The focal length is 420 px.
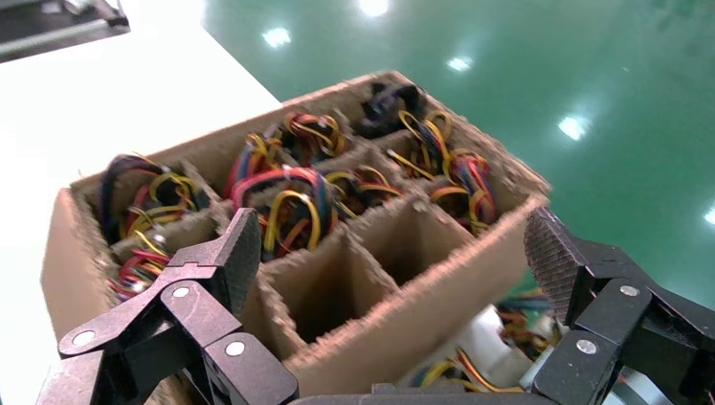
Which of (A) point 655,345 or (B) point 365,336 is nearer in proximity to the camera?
(A) point 655,345

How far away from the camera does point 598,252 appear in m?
0.116

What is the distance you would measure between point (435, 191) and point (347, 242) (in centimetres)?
10.9

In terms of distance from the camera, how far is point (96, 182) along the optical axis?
39.8cm

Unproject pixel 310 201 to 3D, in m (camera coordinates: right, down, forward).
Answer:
(-0.042, -0.001, 0.381)

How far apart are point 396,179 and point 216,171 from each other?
19.6 cm

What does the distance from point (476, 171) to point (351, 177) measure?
13.0cm

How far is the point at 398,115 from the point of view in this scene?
48.7cm

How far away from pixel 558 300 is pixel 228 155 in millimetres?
399

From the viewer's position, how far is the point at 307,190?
1.301ft

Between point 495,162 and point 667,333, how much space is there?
0.381 metres

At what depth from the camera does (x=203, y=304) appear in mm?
97

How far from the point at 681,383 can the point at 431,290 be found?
0.254 m

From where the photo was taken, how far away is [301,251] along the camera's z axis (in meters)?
0.379

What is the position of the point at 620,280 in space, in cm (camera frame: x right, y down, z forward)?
(6.6, 1.9, 10.3)

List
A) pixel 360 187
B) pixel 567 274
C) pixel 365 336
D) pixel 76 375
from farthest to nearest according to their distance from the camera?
pixel 360 187 > pixel 365 336 > pixel 567 274 > pixel 76 375

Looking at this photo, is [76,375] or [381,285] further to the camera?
[381,285]

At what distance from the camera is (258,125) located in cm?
46.7

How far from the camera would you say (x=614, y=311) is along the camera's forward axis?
92 millimetres

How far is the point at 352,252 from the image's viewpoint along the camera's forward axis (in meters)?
0.391

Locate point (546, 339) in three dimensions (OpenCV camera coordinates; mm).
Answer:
(177, 129, 389)

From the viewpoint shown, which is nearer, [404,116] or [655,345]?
[655,345]

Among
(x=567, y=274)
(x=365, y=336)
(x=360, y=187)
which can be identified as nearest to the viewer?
(x=567, y=274)
